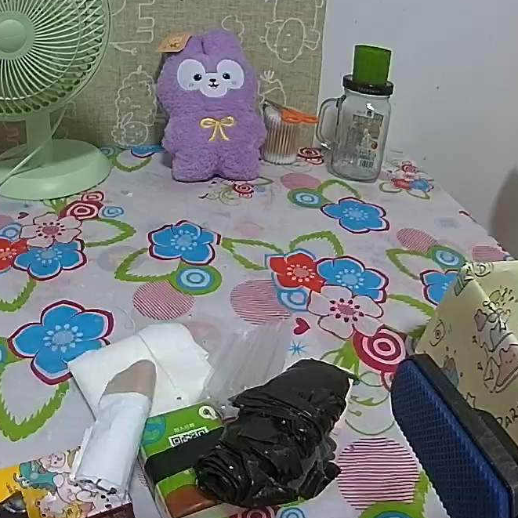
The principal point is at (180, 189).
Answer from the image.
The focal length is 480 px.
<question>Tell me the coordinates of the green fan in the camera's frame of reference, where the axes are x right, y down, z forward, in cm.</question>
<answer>(-18.2, -19.1, 44.6)</answer>
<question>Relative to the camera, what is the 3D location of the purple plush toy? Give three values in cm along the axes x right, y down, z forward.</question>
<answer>(2.5, -17.4, 63.4)</answer>
